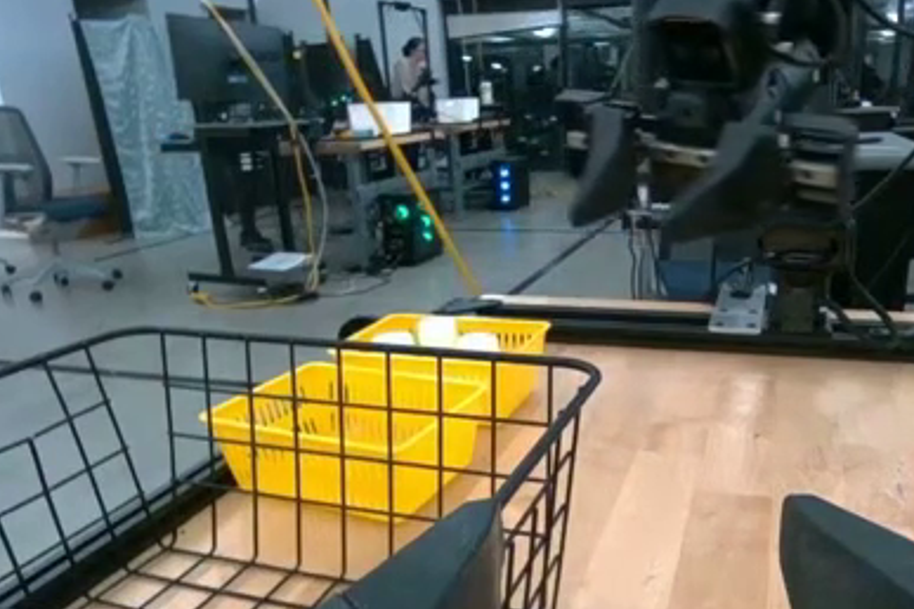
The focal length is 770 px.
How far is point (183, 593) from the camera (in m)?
0.410
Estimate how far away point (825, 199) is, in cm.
41.0
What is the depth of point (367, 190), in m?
4.786
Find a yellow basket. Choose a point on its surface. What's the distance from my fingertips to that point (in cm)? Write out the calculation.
Where the fingertips would meet: pixel (644, 520), depth ~ 11.0 cm
Yellow basket: pixel (402, 454), depth ~ 45.5 cm
Ahead = object depth - fingertip depth = 45.5 - 11.0 = 34.5 cm
Right of the fingertips ~ -11.1 cm
Down from the fingertips ~ 2.1 cm
Distance = sqrt(ahead**2 + right**2 + down**2) = sqrt(34.5**2 + (-11.1)**2 + 2.1**2) = 36.3 cm
